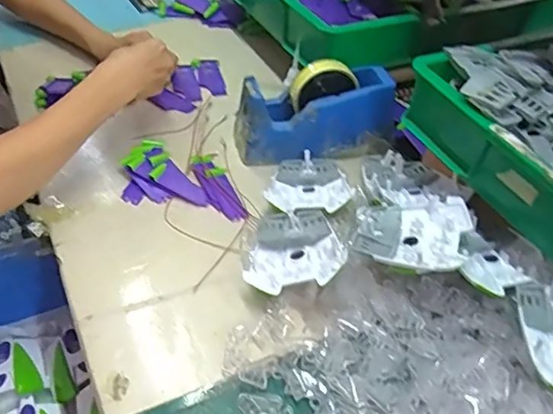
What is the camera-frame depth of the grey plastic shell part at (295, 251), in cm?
56.8
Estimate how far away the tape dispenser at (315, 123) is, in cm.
69.3
